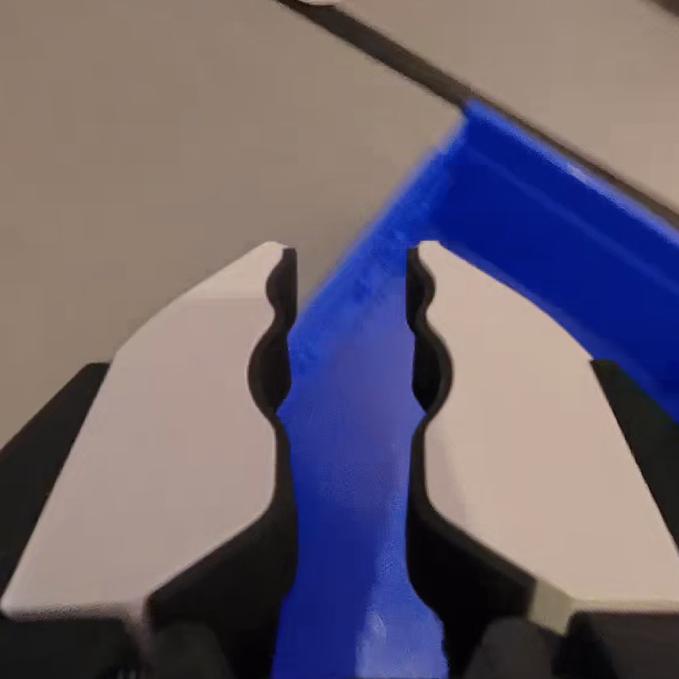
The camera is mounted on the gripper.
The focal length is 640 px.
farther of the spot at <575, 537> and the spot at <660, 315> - The spot at <660, 315>.
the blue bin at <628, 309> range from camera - 349 millimetres.
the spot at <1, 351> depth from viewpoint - 347 millimetres.
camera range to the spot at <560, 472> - 78 millimetres.
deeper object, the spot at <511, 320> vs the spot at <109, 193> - The spot at <109, 193>.
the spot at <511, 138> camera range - 302 millimetres.
